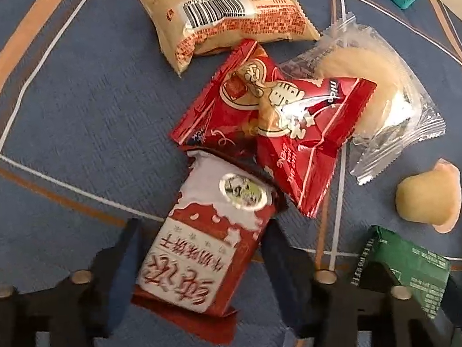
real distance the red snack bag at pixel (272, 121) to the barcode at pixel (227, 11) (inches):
2.7
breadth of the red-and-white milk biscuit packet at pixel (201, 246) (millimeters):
38
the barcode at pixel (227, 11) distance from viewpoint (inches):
5.0
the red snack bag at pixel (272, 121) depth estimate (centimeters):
10.2
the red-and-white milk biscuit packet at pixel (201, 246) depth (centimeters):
10.2
